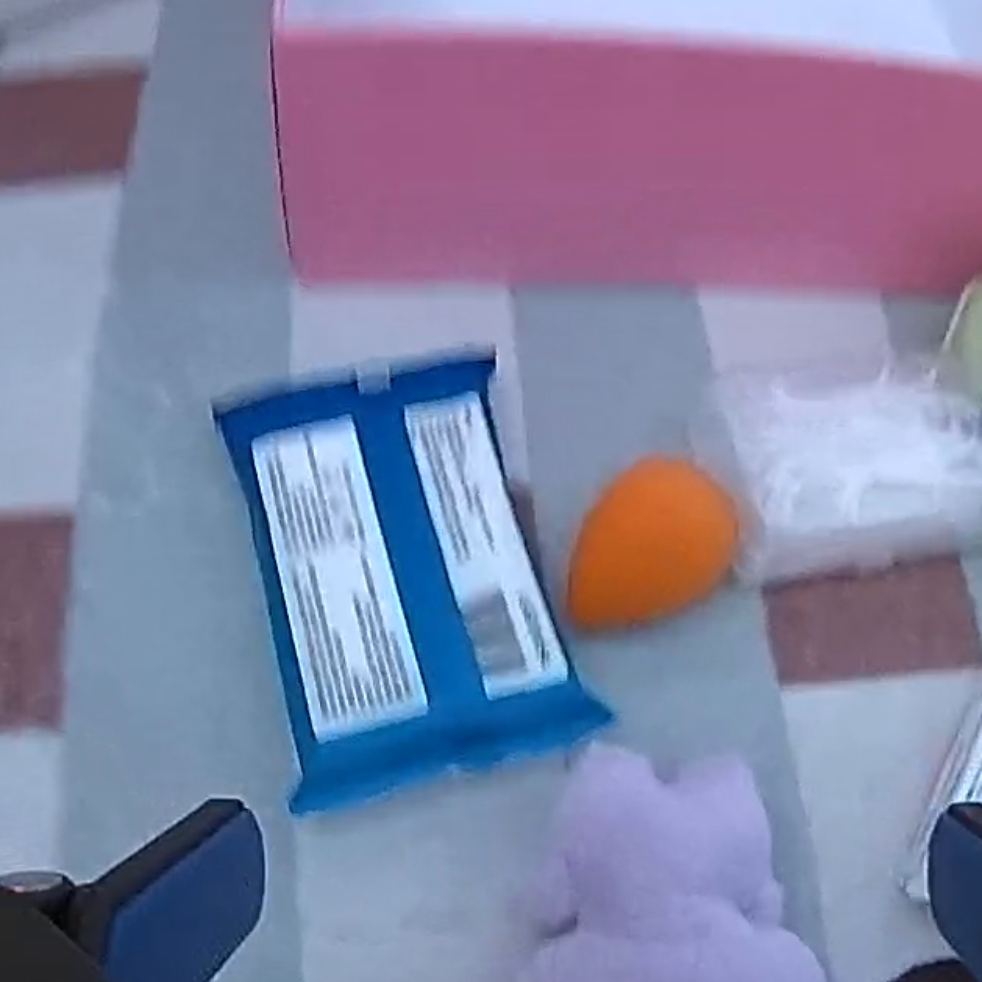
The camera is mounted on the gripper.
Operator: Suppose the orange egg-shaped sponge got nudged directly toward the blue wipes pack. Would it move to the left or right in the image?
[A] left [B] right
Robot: A
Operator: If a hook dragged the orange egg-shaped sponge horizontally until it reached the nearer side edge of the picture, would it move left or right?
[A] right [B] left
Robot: A
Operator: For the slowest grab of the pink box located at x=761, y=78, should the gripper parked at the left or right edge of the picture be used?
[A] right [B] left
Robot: B
